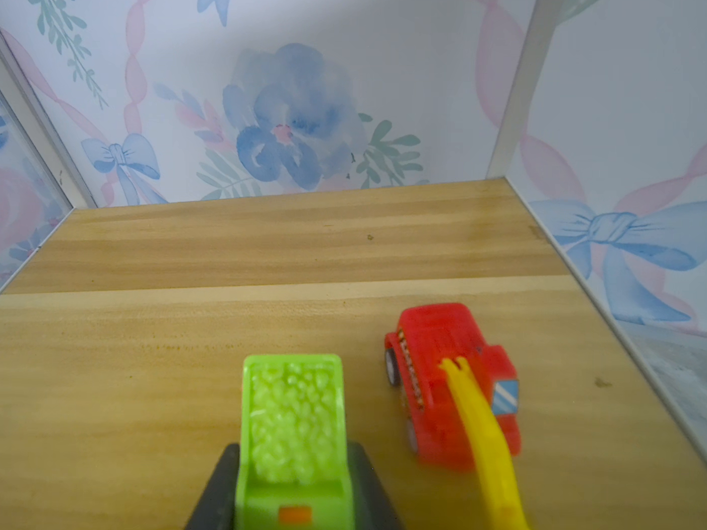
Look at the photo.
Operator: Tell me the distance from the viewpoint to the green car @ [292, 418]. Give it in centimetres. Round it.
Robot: 8 cm
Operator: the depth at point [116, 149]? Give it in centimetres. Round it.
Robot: 43 cm
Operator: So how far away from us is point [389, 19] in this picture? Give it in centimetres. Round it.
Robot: 28 cm
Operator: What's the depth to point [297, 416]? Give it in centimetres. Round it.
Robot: 8 cm
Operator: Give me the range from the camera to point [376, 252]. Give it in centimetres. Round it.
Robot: 18 cm
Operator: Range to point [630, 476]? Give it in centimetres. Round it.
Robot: 11 cm
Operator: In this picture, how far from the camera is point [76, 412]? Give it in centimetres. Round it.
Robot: 11 cm
